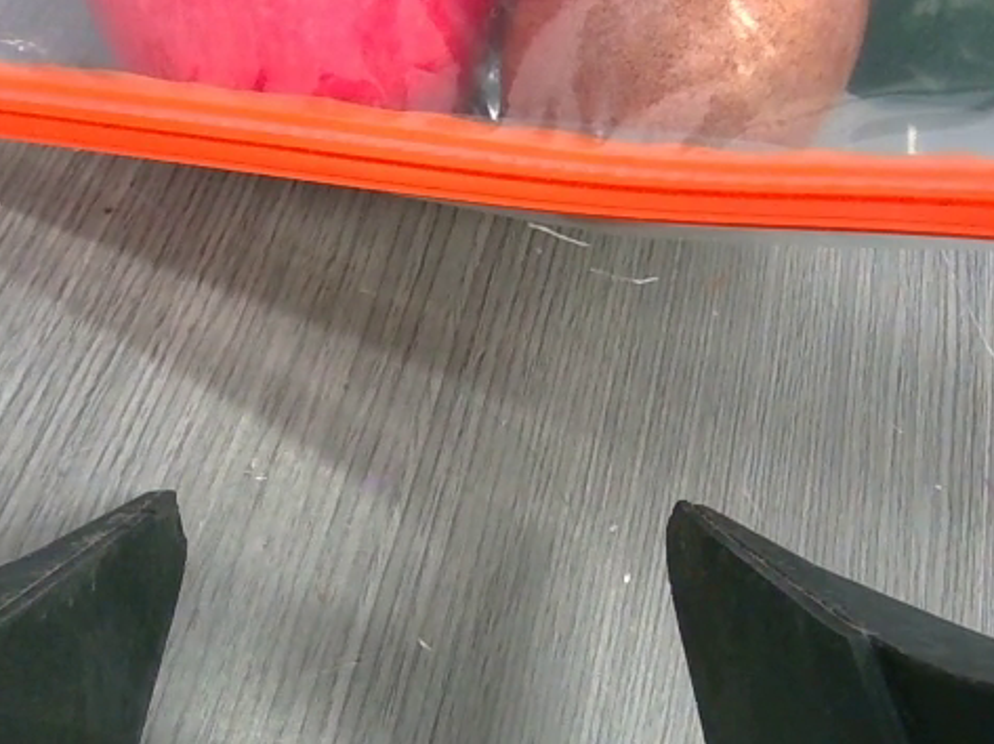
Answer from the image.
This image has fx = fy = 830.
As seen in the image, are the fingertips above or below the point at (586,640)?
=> Above
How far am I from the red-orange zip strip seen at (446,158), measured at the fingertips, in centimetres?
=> 6.3 centimetres
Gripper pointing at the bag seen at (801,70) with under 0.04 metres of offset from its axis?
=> No
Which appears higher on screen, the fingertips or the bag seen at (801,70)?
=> The bag seen at (801,70)
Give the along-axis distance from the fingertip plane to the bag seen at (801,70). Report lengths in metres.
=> 0.029 metres
